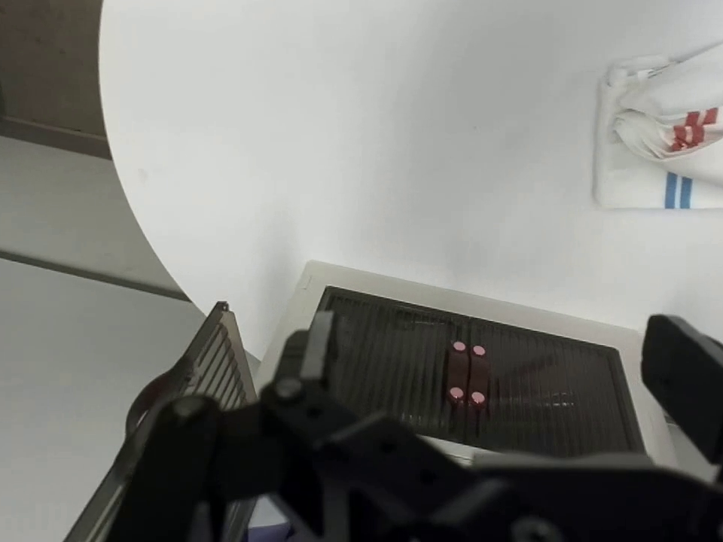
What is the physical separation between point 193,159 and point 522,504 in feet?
2.38

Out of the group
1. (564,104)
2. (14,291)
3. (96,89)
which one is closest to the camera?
(564,104)

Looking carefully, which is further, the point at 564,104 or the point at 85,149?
the point at 85,149

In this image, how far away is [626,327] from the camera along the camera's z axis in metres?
0.75

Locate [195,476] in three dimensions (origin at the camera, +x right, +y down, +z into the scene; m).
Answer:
(-0.027, 0.034, 0.092)

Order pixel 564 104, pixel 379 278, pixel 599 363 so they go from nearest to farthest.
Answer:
pixel 564 104
pixel 599 363
pixel 379 278

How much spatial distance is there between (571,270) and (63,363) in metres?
0.92

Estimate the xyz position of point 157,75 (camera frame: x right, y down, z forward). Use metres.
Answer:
(-0.245, -0.235, 0.677)

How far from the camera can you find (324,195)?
0.73 metres

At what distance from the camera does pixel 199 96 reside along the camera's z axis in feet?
2.24

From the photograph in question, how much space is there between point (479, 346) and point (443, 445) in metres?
0.17

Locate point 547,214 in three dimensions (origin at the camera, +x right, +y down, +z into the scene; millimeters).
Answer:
(232, -70, 677)

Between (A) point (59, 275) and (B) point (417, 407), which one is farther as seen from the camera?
(A) point (59, 275)

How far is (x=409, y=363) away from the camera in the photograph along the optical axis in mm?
658

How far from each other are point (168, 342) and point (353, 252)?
1.799 feet

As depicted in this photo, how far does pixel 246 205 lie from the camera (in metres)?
0.76

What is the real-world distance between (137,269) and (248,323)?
1.712 feet

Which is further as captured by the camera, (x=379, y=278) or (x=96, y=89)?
(x=96, y=89)

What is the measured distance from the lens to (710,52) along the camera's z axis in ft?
1.71

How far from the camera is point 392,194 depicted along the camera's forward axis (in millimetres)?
706

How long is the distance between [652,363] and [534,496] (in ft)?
0.29

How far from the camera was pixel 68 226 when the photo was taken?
1.39 metres

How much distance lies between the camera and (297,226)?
2.514 ft
